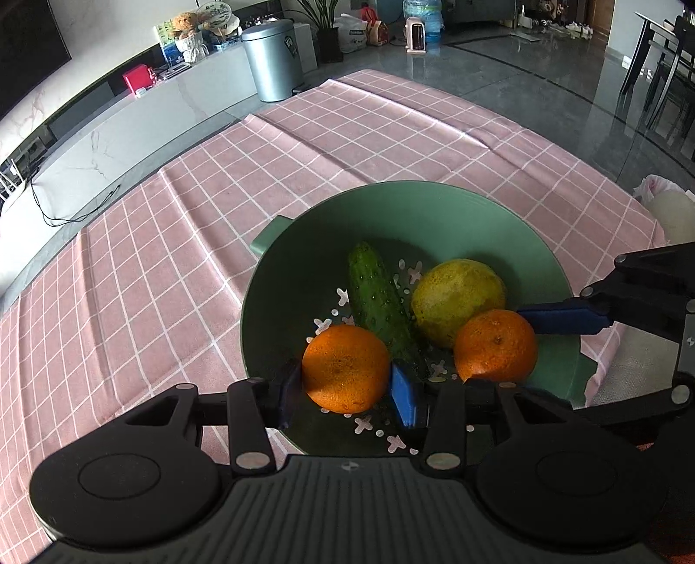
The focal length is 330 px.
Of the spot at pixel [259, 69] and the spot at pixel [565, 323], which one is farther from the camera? the spot at pixel [259, 69]
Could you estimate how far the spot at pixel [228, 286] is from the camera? around 0.286 m
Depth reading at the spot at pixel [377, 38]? around 1.691 m
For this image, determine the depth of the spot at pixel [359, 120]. around 0.427 m
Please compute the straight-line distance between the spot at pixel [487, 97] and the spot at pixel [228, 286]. around 1.531 m
